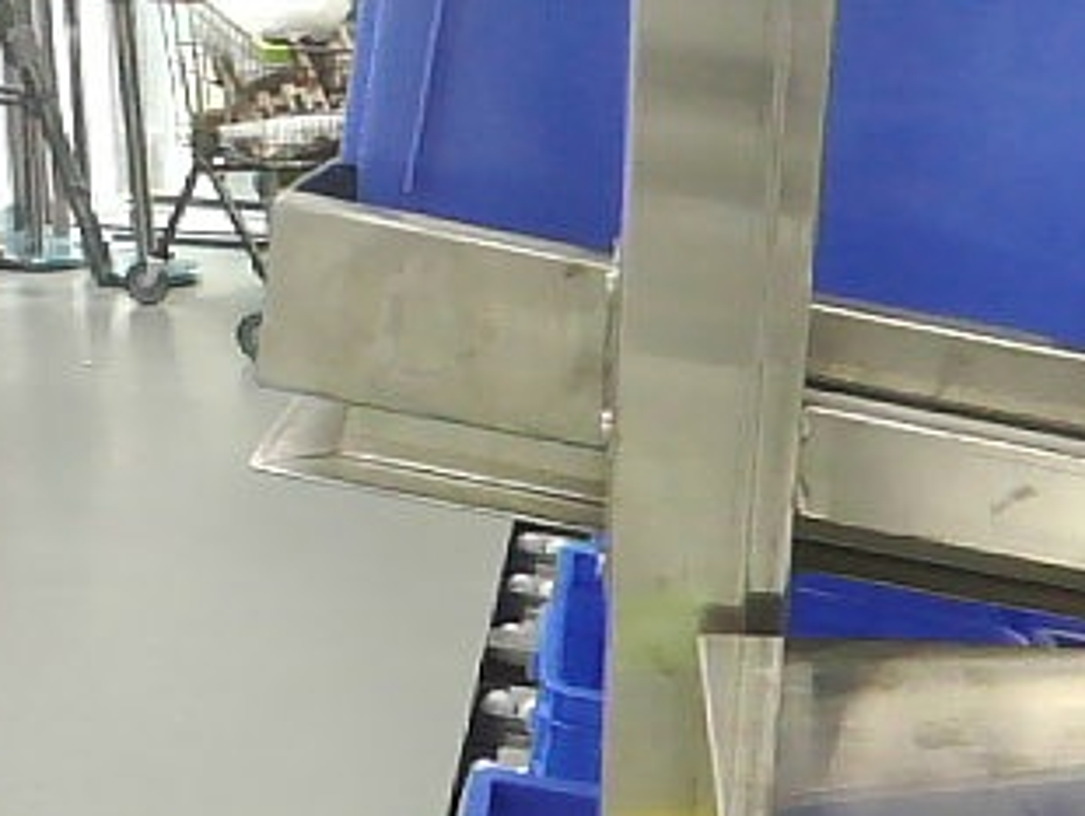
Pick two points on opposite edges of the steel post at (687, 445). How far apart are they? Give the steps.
Real span ≈ 6.1 cm
Edge pixels: (610, 442), (795, 451)
Span in pixels = √((795 - 610)² + (451 - 442)²) = 185 px
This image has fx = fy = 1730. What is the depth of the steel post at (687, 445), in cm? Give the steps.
Depth = focal length · real span / span in pixels = 1730 · 6.1 / 185 = 57.0 cm
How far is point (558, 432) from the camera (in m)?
0.607
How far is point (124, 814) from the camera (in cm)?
191.3
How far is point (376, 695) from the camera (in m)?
2.262
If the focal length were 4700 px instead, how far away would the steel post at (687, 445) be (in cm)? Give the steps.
Depth = focal length · real span / span in pixels = 4700 · 6.1 / 185 = 155.0 cm
